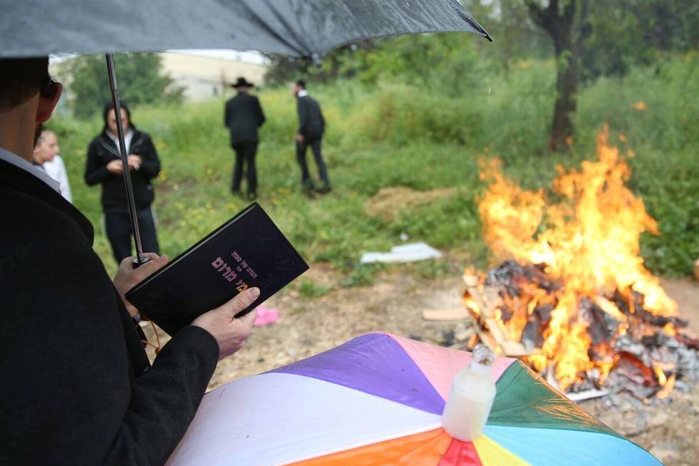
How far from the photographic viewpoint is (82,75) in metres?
19.1

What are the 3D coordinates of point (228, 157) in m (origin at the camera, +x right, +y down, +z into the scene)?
(-2.53, -1.58, 11.86)

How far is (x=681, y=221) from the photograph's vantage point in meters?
6.71

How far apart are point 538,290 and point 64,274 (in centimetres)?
400

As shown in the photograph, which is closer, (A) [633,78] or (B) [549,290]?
(B) [549,290]

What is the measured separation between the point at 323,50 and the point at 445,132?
12127 millimetres

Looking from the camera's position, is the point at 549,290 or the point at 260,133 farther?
the point at 260,133

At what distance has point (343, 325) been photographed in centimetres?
528

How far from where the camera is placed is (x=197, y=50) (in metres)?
0.91

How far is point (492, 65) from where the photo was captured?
47.7 ft

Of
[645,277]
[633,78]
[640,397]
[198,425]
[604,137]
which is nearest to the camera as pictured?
[198,425]

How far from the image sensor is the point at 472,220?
743 cm

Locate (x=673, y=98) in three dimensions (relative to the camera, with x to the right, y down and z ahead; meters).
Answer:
(6.54, -2.71, 11.05)

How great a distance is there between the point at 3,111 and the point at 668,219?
7336 millimetres

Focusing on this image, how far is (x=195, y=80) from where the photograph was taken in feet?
111

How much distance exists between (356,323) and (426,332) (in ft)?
2.24

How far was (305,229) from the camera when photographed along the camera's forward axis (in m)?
7.35

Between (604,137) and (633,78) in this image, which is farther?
(633,78)

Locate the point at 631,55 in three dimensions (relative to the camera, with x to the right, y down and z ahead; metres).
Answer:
(8.05, -5.05, 15.64)

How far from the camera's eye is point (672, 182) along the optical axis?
302 inches

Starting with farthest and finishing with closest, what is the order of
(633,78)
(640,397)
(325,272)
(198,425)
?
(633,78), (325,272), (640,397), (198,425)

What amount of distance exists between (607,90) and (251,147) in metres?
7.78

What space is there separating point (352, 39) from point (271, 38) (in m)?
0.14
